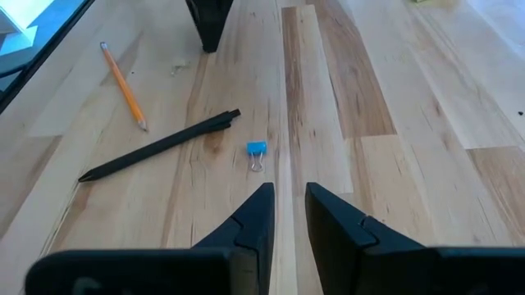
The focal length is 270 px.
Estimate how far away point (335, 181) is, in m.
0.198
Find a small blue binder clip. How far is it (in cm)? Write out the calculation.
Location: (256, 147)
Endpoints: (256, 142), (256, 171)
Span in the image = 171 - 142 = 29 px
Real span ~ 2.5 cm
Depth = focal length * real span / span in the image = 270 * 2.5 / 29 = 23.3 cm
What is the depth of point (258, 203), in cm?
8.4
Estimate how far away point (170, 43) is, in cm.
33.7
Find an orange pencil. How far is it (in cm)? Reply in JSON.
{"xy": [126, 90], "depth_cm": 28.5}
